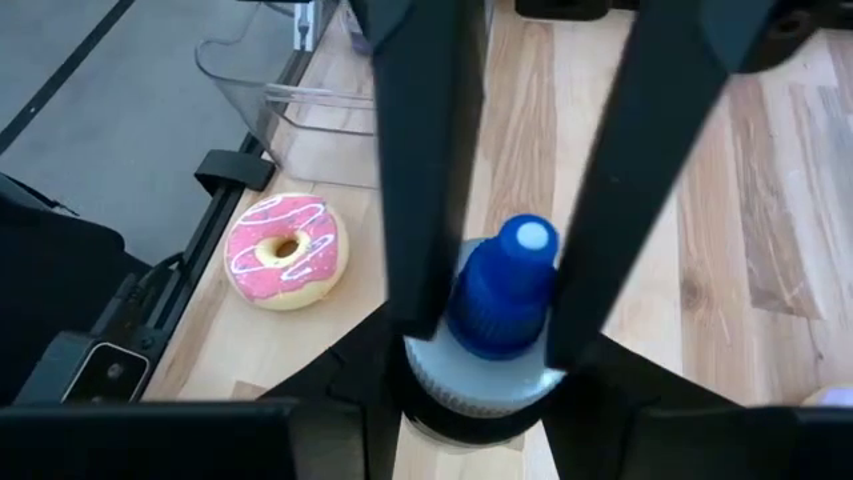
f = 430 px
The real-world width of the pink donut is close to 7.8 cm.
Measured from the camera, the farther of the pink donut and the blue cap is the pink donut.
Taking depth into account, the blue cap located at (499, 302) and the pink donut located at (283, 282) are 22.6 cm apart.
